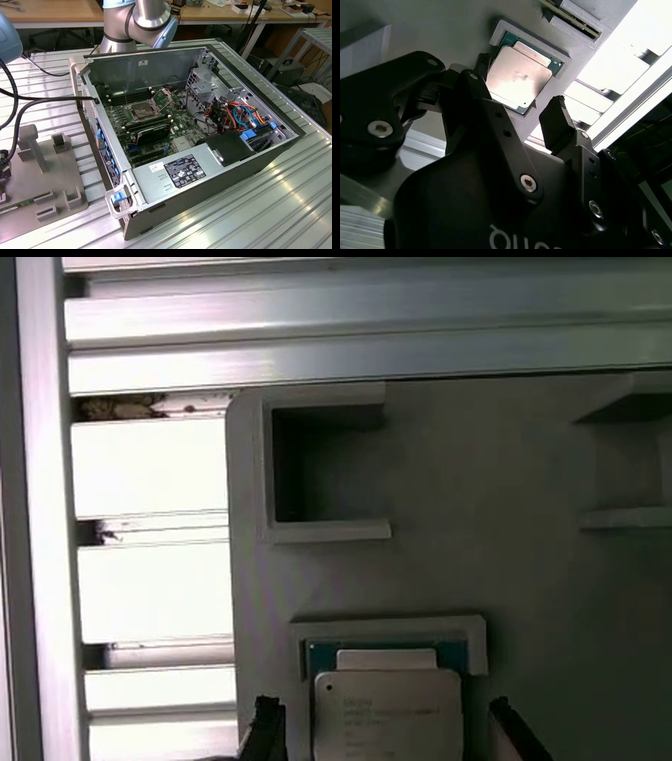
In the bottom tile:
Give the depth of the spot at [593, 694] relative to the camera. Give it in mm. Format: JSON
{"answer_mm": 175}

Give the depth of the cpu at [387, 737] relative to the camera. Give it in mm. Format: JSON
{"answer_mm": 162}

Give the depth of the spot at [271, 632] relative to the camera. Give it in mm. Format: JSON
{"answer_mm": 178}

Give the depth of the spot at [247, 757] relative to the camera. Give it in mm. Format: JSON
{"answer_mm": 116}

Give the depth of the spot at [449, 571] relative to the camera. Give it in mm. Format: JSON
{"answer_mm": 177}

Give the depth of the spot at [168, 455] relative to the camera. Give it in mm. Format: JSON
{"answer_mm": 187}

